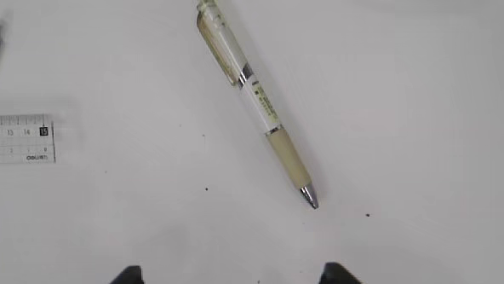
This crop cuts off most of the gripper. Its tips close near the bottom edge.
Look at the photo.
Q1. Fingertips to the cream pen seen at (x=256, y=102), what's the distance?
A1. 14.5 cm

